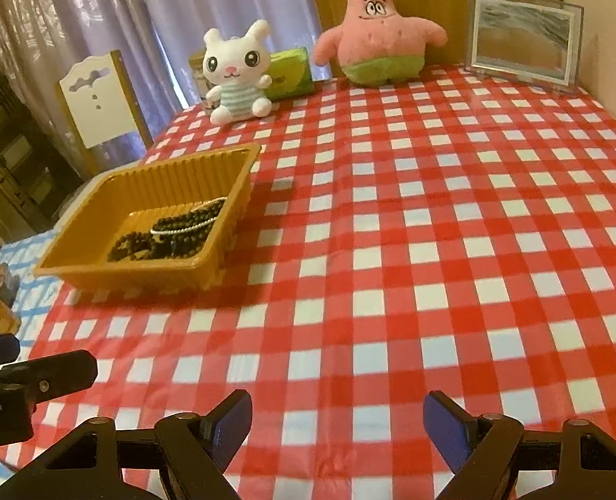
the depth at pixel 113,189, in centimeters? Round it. 53 cm.
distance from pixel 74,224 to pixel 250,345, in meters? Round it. 0.31 m.
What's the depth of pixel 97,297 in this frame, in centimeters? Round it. 43 cm.
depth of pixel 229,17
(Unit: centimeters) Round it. 144 cm.
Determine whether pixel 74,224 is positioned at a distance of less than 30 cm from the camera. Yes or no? No.
